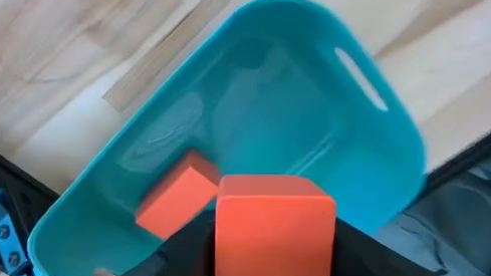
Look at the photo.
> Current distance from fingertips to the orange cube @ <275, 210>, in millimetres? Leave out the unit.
30
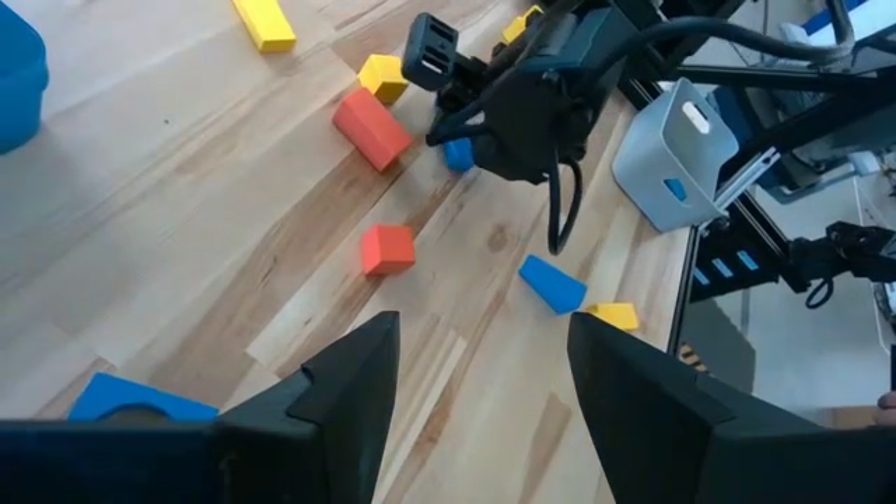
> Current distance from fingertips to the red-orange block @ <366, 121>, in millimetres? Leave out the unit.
298
